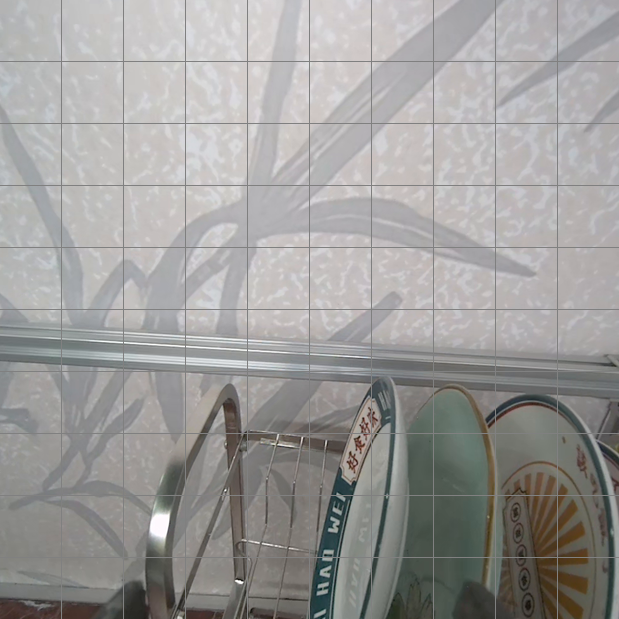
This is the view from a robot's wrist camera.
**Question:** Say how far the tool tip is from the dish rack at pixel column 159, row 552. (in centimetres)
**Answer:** 17.7 centimeters

